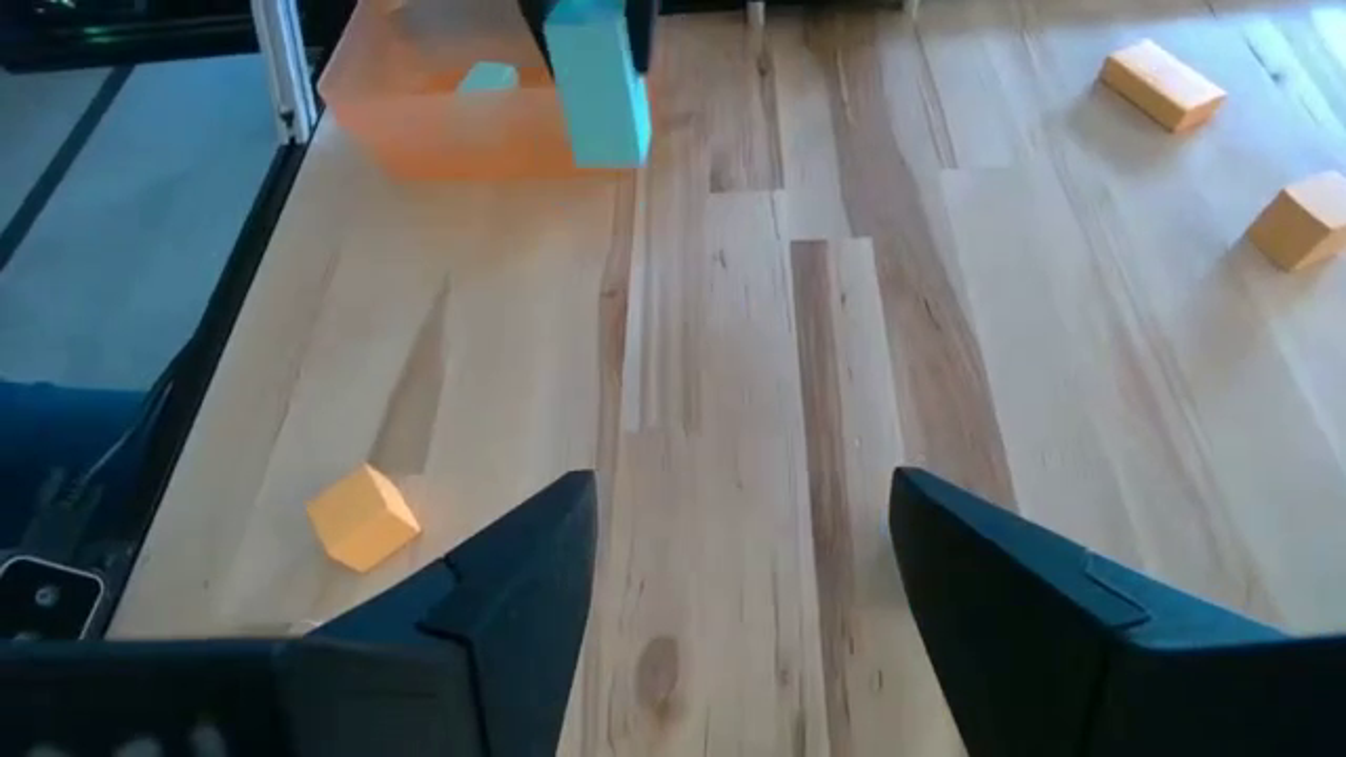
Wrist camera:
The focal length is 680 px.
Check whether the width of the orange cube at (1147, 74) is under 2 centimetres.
No.

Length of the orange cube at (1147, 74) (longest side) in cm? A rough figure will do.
6 centimetres.

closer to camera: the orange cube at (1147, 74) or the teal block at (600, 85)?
The teal block.

